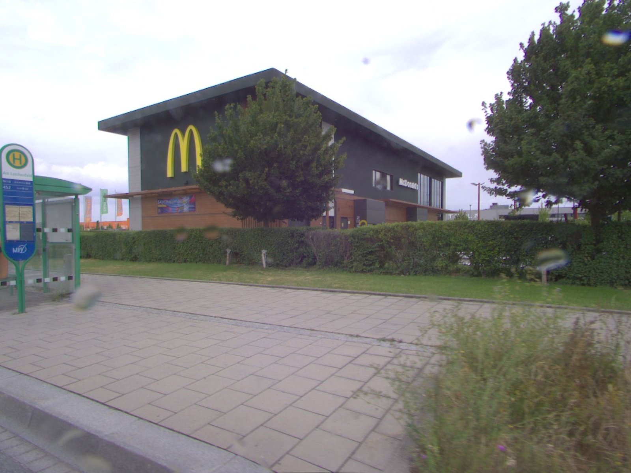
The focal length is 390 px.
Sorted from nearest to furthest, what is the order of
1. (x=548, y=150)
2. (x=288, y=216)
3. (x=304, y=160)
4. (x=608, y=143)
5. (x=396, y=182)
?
(x=608, y=143), (x=548, y=150), (x=304, y=160), (x=288, y=216), (x=396, y=182)

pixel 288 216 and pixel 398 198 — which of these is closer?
pixel 288 216

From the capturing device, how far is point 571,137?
733 centimetres

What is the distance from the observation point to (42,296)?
8.78m

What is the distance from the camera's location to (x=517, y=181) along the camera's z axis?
8135mm

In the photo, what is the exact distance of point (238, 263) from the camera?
48.8 feet

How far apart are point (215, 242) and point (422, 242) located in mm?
8248

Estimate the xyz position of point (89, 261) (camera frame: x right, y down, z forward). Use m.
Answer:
(-10.84, 1.15, 18.55)

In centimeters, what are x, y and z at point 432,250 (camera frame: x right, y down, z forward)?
(323, 37, 1069)

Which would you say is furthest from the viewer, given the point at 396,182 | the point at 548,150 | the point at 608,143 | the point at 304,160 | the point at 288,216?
the point at 396,182

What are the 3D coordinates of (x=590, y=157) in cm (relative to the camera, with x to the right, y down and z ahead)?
(536, -149, 757)

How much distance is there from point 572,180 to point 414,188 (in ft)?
113

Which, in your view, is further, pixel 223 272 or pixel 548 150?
pixel 223 272

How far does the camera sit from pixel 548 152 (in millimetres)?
7685

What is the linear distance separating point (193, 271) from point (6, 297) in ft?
15.7

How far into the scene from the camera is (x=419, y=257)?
1100 centimetres

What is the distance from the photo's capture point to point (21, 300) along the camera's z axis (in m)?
8.31

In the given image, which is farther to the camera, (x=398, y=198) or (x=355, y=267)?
(x=398, y=198)

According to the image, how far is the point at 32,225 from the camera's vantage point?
7205 millimetres

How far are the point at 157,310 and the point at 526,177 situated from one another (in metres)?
7.74

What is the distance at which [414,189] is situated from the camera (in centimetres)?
4229

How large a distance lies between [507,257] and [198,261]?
11469 mm

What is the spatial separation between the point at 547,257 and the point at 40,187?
11.0 m
